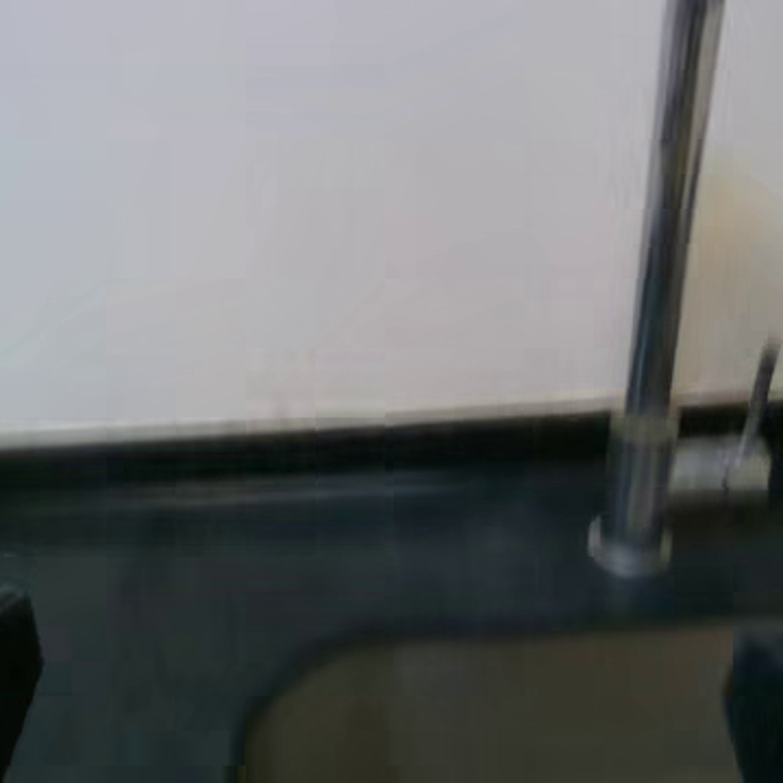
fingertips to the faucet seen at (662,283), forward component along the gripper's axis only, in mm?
270

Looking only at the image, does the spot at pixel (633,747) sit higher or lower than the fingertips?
lower

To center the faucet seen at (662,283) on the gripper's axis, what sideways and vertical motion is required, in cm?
right 13.5, then down 4.4

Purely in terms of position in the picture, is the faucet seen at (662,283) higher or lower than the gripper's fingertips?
higher

